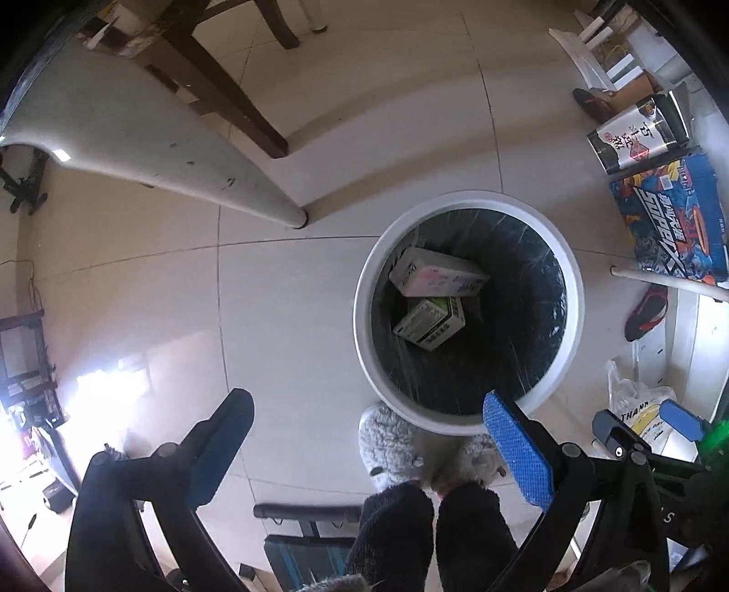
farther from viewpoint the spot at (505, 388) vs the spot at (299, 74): the spot at (299, 74)
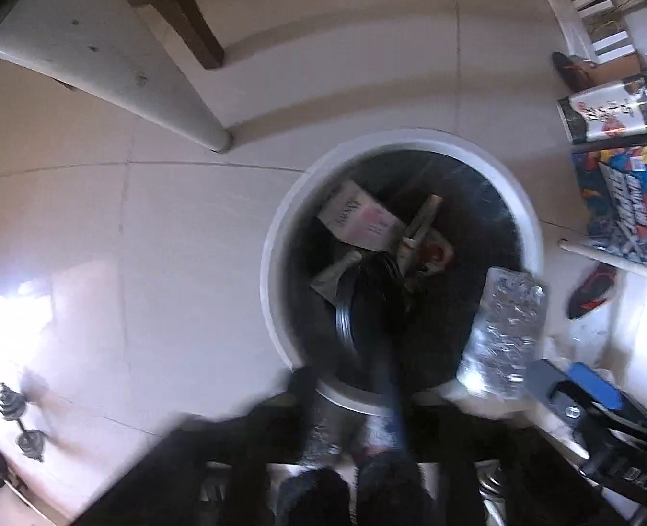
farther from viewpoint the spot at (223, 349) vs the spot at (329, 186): the spot at (223, 349)
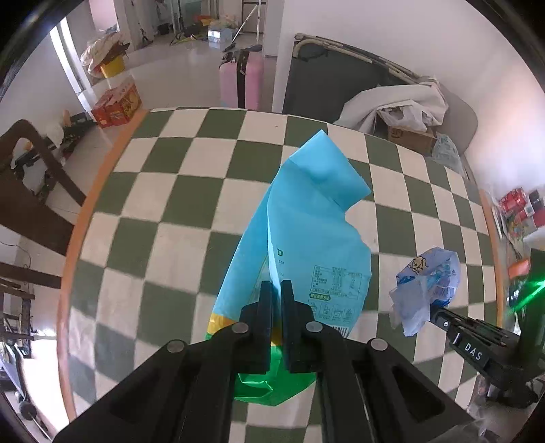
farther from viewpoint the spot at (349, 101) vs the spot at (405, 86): the spot at (349, 101)
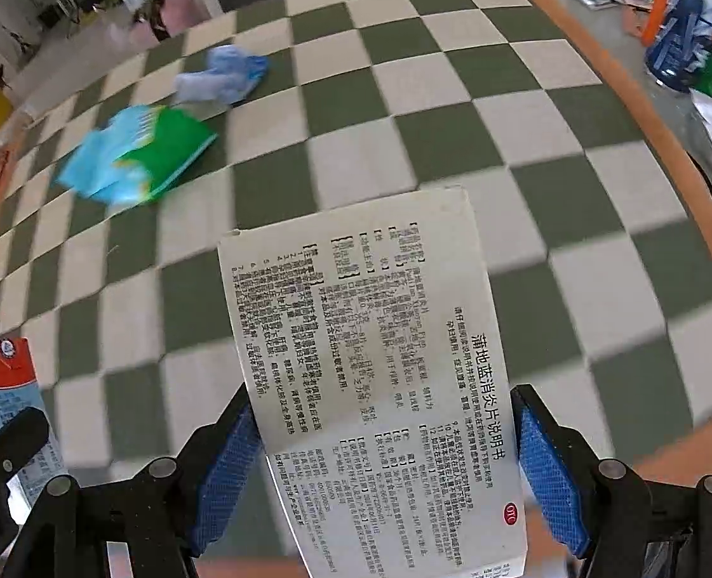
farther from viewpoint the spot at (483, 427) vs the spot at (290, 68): the spot at (290, 68)
